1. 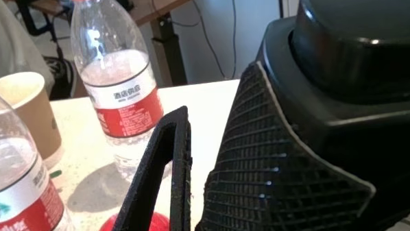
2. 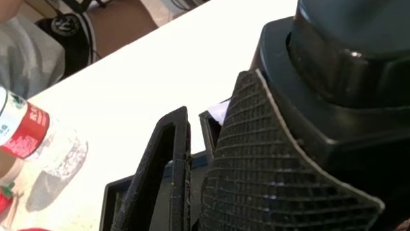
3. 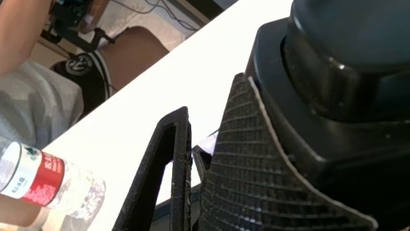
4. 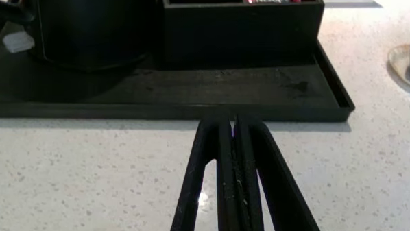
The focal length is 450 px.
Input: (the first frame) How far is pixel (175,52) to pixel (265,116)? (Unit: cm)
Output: 141.9cm
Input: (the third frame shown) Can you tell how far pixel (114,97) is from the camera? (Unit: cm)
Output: 66.6cm
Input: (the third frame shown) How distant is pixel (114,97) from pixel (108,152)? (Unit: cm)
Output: 9.5cm
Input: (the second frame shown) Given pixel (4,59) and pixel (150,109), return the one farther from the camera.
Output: pixel (4,59)
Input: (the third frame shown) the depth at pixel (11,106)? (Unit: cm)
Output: 102.4cm
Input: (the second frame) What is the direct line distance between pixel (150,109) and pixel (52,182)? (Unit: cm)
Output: 17.2cm
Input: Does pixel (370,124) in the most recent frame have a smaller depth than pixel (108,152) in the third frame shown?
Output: yes
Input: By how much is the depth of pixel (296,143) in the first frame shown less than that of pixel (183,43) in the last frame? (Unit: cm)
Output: 41.0cm
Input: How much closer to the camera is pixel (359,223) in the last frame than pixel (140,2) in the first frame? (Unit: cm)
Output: 77.6cm
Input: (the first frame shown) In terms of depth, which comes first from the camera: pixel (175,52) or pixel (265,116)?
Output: pixel (265,116)
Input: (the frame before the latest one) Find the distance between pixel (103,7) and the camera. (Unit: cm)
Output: 108.9cm
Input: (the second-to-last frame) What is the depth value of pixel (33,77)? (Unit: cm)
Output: 112.1cm
